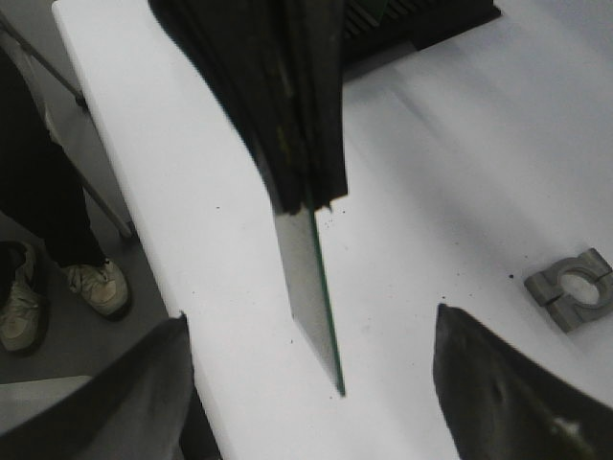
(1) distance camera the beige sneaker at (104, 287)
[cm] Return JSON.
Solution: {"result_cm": 120.2}
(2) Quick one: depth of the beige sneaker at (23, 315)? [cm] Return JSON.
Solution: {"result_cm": 116.3}
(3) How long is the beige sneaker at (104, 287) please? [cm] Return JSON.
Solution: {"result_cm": 16.3}
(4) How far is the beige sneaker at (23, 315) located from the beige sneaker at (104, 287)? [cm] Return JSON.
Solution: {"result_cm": 19.6}
